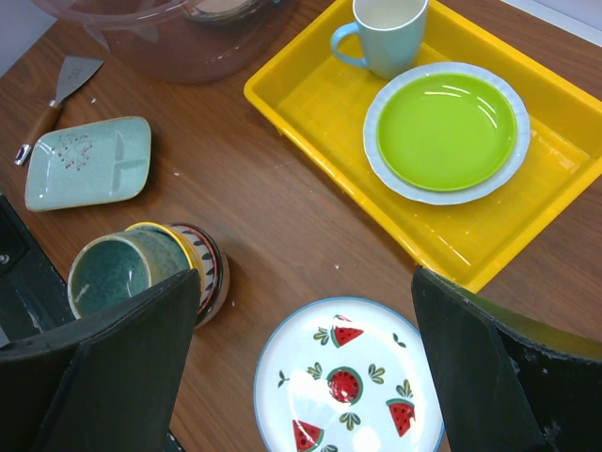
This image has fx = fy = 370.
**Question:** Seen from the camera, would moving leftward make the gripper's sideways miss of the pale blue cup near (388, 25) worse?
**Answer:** Yes.

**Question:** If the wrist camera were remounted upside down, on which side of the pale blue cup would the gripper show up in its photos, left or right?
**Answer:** Right.

